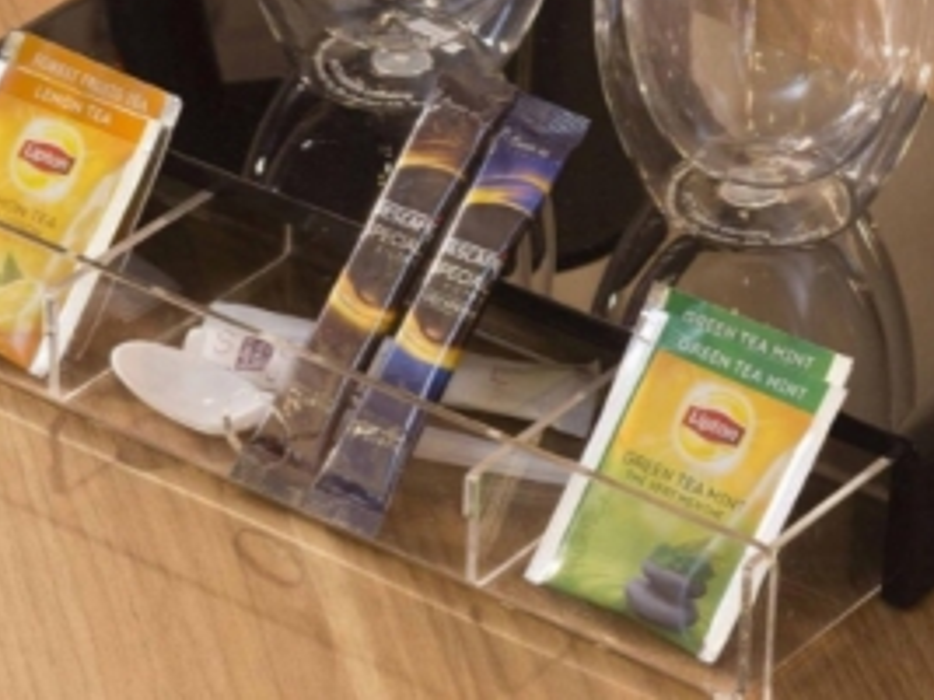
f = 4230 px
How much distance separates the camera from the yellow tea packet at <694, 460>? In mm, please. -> Estimated at 890 mm.
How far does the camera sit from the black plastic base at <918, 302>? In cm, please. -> Maybe 93 cm.
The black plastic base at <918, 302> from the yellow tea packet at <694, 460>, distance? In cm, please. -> About 7 cm.
